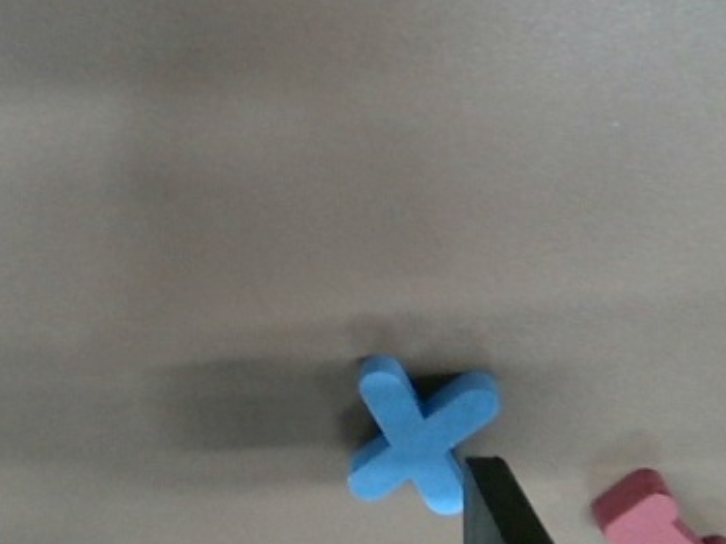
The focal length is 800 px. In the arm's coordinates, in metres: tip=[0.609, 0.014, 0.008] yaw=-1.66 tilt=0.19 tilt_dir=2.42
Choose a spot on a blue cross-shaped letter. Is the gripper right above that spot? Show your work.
Blue cross-shaped letter: at (412, 449)
Where the gripper would land: (239, 430)
Gap right in the image ≈ 0.037 m
Gap up in the image ≈ 0.003 m
Image right, in the arm's axes = (cos(yaw), sin(yaw)) = (cos(-1.66), sin(-1.66)) = (-0.089, -0.996)
Image up, in the arm's axes = (-sin(yaw), cos(yaw)) = (0.996, -0.089)
Move = gap right · image right + gap up · image up = 0.037 · (-0.089, -0.996) + 0.003 · (0.996, -0.089) = (0.000, -0.037) m
Goal = tip + move = (0.609, 0.014) + (0.000, -0.037) = (0.609, -0.023) m
Length of the move = √(0.000² + (-0.037)²) = 0.037 m
Lined up (within 0.02 m)? 0.037 ≥ 0.02, so no
